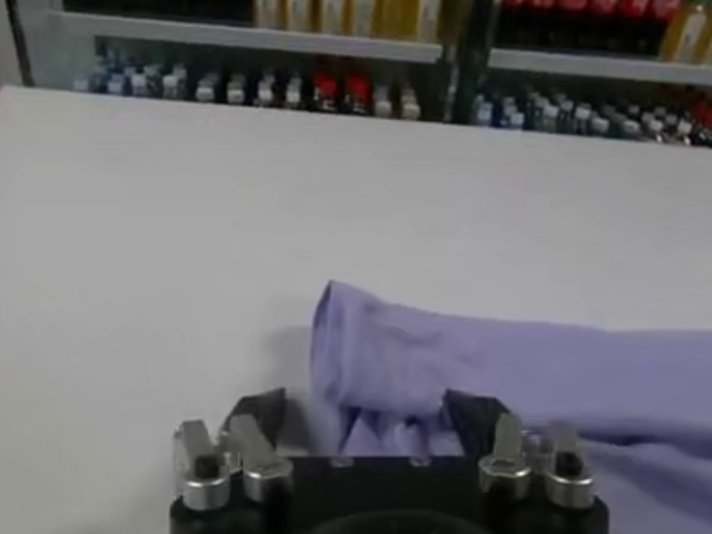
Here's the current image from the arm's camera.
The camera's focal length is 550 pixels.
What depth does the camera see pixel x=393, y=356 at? 25.7 cm.
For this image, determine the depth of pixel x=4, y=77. 170.8 cm.
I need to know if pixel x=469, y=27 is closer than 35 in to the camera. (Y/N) N.
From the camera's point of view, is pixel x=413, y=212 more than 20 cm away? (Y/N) Y.
